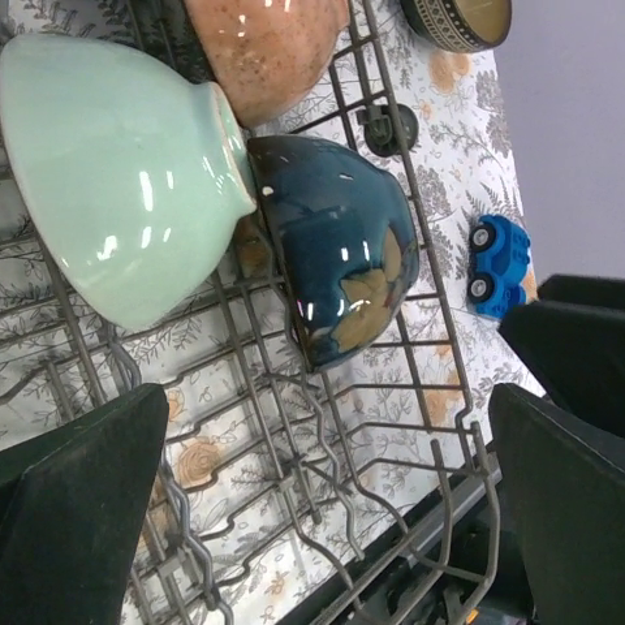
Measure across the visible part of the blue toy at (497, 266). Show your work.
Real size ≈ 5.4 cm
Edge pixels: (472, 266), (528, 267)
Size in pixels = √((528 - 472)² + (267 - 266)²) = 56 px
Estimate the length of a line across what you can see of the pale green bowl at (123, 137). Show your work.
Real size ≈ 10.0 cm
Edge pixels: (77, 38), (187, 294)
Size in pixels = √((187 - 77)² + (294 - 38)²) = 279 px
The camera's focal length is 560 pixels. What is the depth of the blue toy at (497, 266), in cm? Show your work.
Distance from the camera = focal length × real size / size in pixels = 560 × 5.4 / 56 = 54.0 cm
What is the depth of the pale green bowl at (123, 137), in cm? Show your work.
Distance from the camera = focal length × real size / size in pixels = 560 × 10.0 / 279 = 20.1 cm
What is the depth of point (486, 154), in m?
0.562
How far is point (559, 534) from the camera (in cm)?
10.4
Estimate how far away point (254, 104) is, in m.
0.258
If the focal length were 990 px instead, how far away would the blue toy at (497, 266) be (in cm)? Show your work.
Distance from the camera = focal length × real size / size in pixels = 990 × 5.4 / 56 = 95.5 cm
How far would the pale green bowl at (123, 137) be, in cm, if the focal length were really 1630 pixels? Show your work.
Distance from the camera = focal length × real size / size in pixels = 1630 × 10.0 / 279 = 58.4 cm
